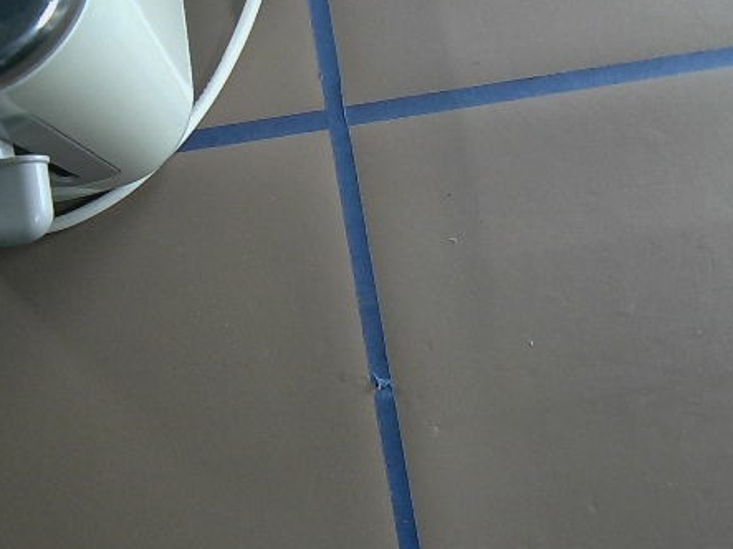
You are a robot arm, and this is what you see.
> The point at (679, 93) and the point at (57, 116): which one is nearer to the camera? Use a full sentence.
From the camera's viewpoint, the closer of the point at (679, 93) and the point at (57, 116) is the point at (57, 116).
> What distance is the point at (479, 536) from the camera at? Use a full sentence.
The camera sees the point at (479, 536) at a depth of 37.8 cm.
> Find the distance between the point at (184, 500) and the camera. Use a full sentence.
In this image, the depth of the point at (184, 500) is roughly 37.2 cm.
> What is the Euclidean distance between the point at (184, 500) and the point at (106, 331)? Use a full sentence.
The actual distance between the point at (184, 500) and the point at (106, 331) is close to 9.1 cm.
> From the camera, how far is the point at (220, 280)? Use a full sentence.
Seen from the camera, the point at (220, 280) lies at a depth of 37.8 cm.
